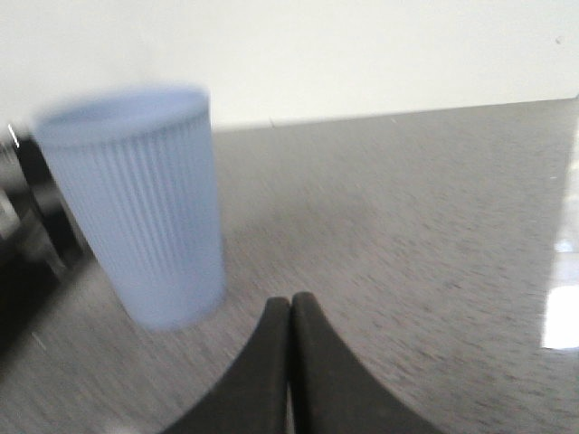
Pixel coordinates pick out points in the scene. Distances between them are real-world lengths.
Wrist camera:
Tell me how far it is between the spot at pixel <438, 307> and the spot at pixel <167, 55>. Reply in plain English. -> About 44.4 cm apart.
Compute the depth of the spot at pixel <310, 362> in camera coordinates. Reply in plain English. -> I'd say 8.1 cm.
From the camera's point of view, is the spot at pixel <167, 55> or the spot at pixel <204, 407> farther away? Reply in plain English. -> The more distant is the spot at pixel <167, 55>.
Now find how far the spot at pixel <257, 397> is from the spot at pixel <310, 362>. Reply in plain English. -> About 1.4 cm.
